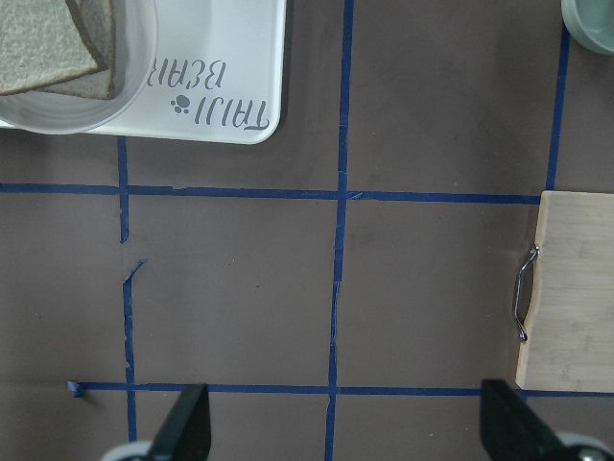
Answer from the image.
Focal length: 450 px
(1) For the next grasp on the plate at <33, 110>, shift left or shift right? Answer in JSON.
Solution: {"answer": "left"}
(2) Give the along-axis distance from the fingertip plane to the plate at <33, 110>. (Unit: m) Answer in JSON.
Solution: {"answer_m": 0.290}
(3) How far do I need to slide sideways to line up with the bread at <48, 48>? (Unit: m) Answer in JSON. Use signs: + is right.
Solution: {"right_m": -0.237}
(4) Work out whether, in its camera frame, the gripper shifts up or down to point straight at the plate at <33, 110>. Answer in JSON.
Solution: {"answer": "up"}
